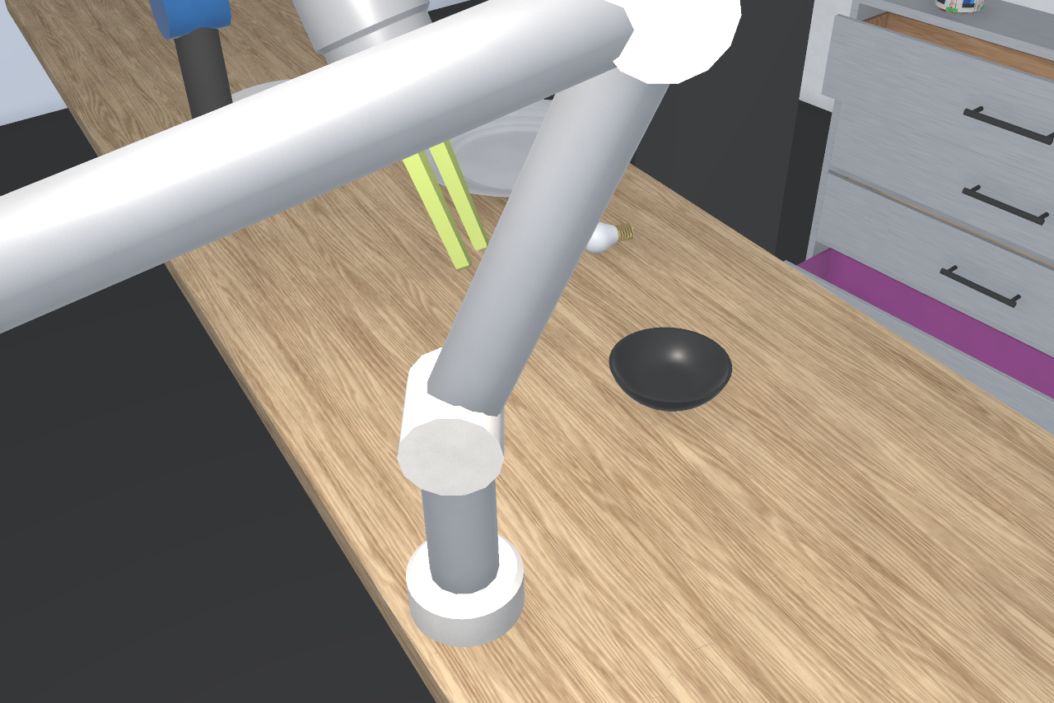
* **more distant: the bowl near [669, 368] or the bulb near [608, 236]:** The bulb.
* **range the spot at [991, 409] to the spot at [29, 146]:** 3.286 m.
* **true distance the bowl near [669, 368] to the bulb near [608, 236]:** 0.189 m.
* **the spot at [445, 548] range from camera:** 0.589 m.
* **the spot at [468, 169] camera distance:** 1.124 m.
